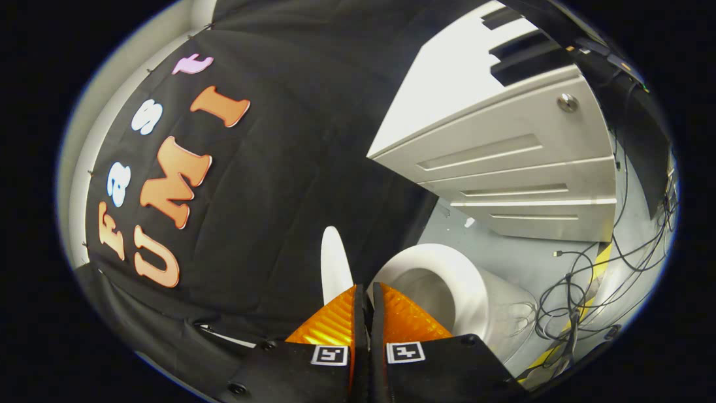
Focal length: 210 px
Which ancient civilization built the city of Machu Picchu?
The Inca civilization built Machu Picchu.

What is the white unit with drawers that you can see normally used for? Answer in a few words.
Storing things

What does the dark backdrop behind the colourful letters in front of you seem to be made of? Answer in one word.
Fabric

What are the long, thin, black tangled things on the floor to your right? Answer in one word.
Cables

Please tell me the depth of the surface at (260, 87) as seen from the camera.
About 82.9 centimeters

Estimate the camera's range to the black booth cloth at (283, 173).
About 91.6 centimeters

Is the surface at (255, 77) further away from the camera than the grey floor at (519, 255)? Write 1 for yes and 0 for no.
1

